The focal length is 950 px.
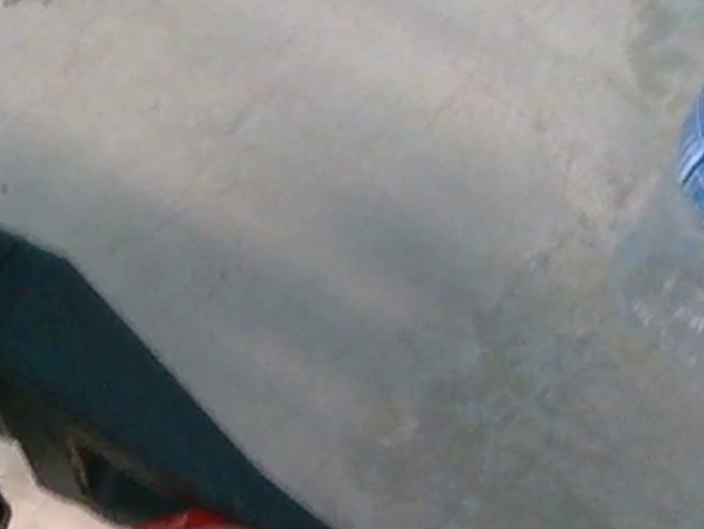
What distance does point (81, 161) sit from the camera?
366mm

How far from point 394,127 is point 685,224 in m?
0.128

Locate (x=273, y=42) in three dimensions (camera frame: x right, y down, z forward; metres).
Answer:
(-0.033, -0.089, 0.395)

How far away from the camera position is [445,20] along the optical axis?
1.314 ft

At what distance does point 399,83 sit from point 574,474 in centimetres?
16.4

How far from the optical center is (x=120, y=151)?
1.208 feet

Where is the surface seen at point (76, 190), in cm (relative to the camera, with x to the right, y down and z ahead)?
(-10.6, -2.9, 36.0)

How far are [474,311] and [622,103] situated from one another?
0.347ft

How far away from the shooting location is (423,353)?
332 mm

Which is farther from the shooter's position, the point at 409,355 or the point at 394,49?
the point at 394,49

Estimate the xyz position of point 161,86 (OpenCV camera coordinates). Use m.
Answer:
(-0.077, -0.072, 0.384)

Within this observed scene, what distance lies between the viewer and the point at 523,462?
314 millimetres

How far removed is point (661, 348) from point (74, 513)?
0.204 metres

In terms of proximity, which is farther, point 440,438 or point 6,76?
point 6,76

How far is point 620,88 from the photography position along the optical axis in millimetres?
386

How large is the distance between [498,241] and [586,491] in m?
0.094

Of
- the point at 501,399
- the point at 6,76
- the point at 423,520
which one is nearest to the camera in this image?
the point at 423,520

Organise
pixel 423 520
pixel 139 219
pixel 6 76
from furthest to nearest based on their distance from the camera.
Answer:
pixel 6 76
pixel 139 219
pixel 423 520

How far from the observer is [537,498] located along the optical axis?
0.309 meters

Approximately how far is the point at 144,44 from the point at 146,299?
0.117 m

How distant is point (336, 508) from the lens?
305 mm

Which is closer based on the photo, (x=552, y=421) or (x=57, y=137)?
(x=552, y=421)

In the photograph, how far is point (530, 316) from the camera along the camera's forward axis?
33.9 centimetres
